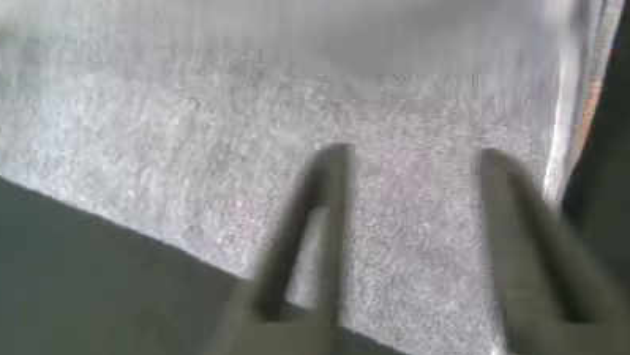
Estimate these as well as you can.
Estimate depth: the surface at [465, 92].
202 mm
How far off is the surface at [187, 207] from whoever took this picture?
262 mm
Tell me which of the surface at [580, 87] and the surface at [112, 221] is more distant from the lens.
the surface at [112, 221]
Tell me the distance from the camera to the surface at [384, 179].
216 mm
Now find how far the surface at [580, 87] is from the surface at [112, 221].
236 mm
